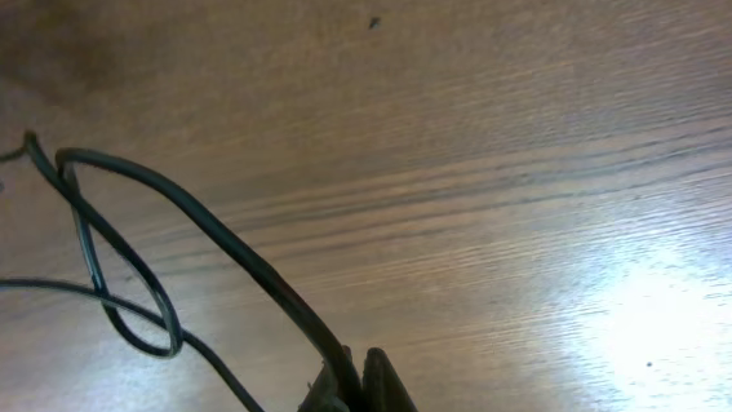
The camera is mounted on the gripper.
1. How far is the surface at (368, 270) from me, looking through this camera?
24.0 centimetres
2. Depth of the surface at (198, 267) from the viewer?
24.8 centimetres
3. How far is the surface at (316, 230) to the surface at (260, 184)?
4.0 centimetres
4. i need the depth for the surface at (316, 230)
23.6 centimetres
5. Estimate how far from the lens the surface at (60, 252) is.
25.3 centimetres
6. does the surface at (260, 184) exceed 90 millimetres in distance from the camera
yes
